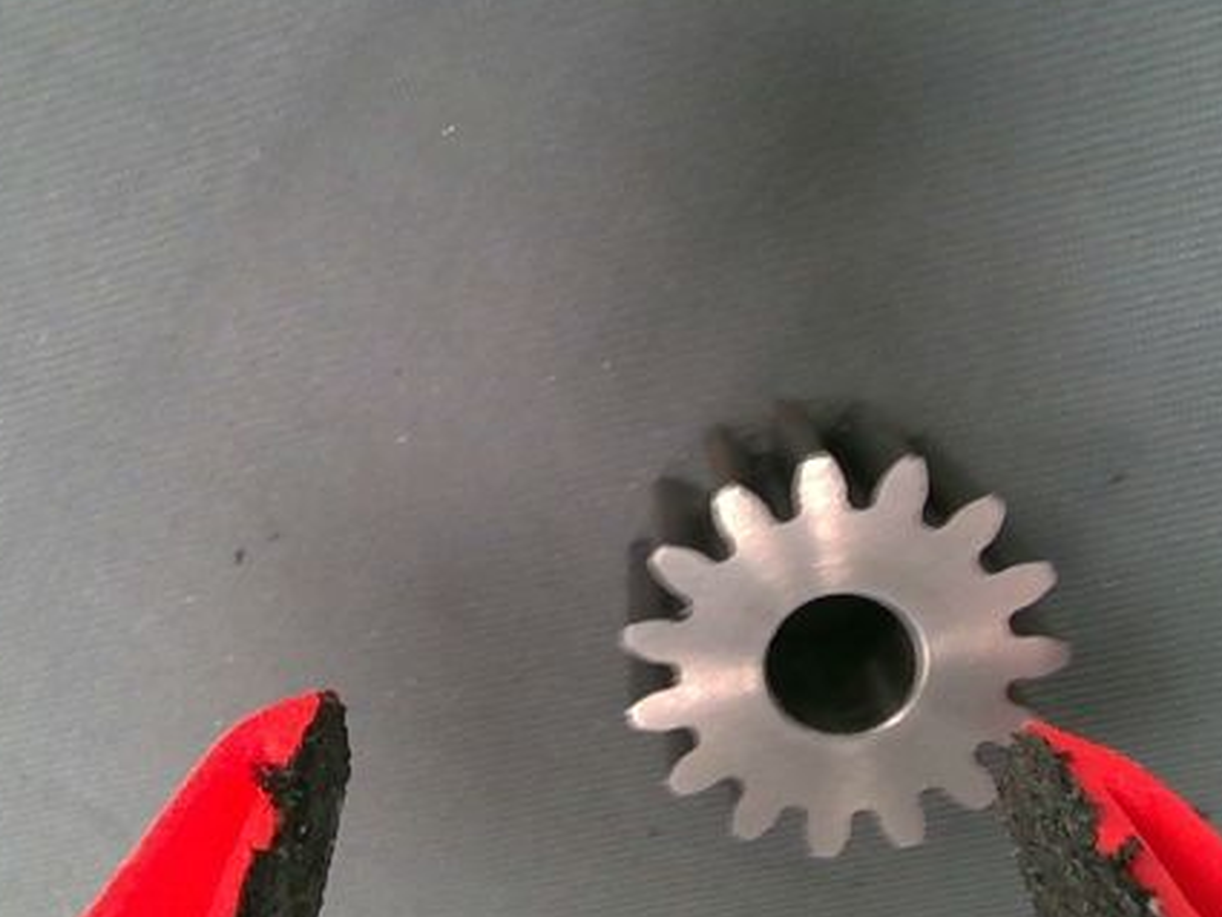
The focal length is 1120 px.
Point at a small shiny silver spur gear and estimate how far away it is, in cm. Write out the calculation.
Location: (769, 653)
Edge pixels: (740, 836), (928, 474)
Apparent size = √((928 − 740)² + (836 − 474)²) = 408 px
True size ≈ 4.0 cm
Distance = focal length × true size ÷ apparent size = 1120 × 4.0 ÷ 408 = 11.0 cm
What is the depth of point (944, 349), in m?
0.122
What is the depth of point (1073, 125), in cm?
11.5
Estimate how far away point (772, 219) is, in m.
0.119
